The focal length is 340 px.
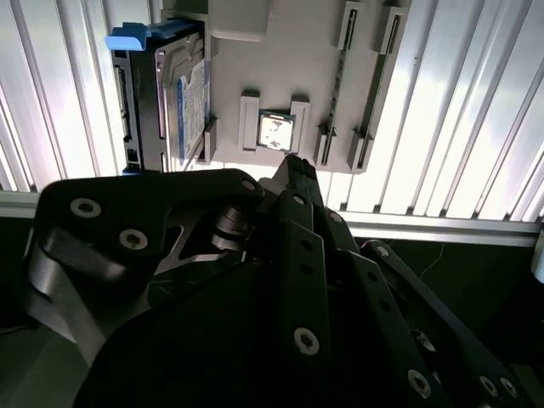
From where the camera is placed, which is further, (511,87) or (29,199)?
(29,199)

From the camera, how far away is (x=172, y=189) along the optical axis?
0.094 meters

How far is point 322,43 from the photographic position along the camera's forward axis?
296mm

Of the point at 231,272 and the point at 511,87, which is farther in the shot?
the point at 511,87

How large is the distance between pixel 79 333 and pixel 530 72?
0.405 metres

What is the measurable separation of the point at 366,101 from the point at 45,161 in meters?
0.347

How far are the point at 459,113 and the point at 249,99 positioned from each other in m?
0.211

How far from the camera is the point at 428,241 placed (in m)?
0.433

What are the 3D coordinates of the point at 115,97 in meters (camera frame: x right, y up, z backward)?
(-0.154, 0.104, -0.330)

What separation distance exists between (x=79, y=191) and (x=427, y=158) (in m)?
0.359

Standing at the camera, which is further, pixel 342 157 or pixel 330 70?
pixel 342 157

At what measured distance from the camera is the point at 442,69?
1.033 feet

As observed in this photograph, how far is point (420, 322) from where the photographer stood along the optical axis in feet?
0.341

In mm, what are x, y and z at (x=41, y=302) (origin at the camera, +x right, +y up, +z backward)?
(-55, -24, -79)

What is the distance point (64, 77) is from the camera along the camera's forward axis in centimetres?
32.0

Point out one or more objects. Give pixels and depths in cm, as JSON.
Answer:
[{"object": "small square chip", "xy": [276, 129], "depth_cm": 32.9}, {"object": "disk", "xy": [173, 89], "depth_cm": 19.5}]

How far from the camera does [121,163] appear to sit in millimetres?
367

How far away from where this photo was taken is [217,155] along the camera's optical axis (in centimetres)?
35.5
